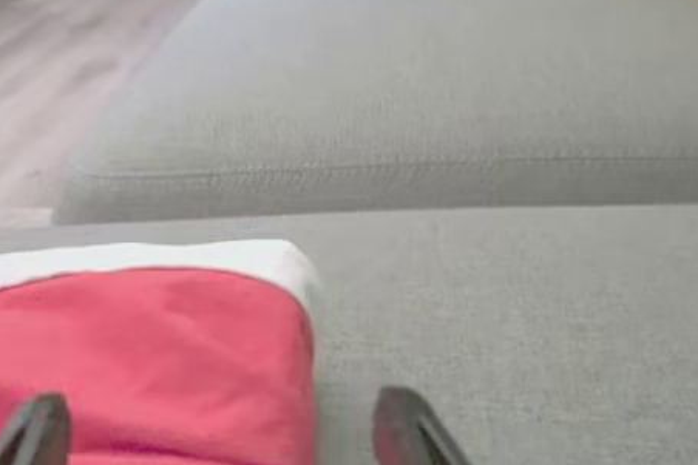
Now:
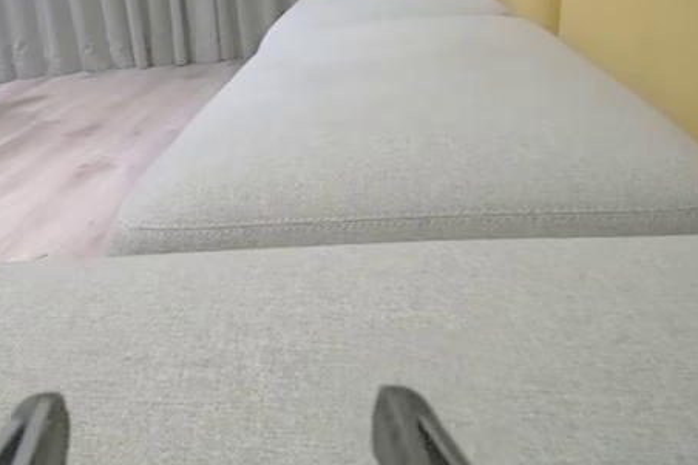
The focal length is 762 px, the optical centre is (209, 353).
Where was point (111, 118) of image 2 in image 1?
[119, 8]
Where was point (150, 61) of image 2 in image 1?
out of view
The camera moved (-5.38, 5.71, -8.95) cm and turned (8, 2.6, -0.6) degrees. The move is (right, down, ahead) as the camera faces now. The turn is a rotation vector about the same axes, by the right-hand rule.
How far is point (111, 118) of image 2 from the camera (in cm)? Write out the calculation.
In image 1: (119, 8)
Lens distortion: small
Without the rotation = (119, 8) rotated by (-8, -2.6, 0.6) degrees = (92, 127)
Shift in x = 92 - 111 = -19 px
Pixels from centre = 92 - 209 = -117 px
Depth = (focal length × move right - pixels from centre × move ahead) / shift = (762 × (-5.38) - (-117) × (-8.95)) / (-19) = (-4099.56 - 1047.15) / (-19) = -5146.71 / (-19) = 270.9 cm
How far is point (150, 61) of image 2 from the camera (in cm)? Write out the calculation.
In image 1: out of view, so can't triangulate
Depth by eye ≈ 373.5 cm
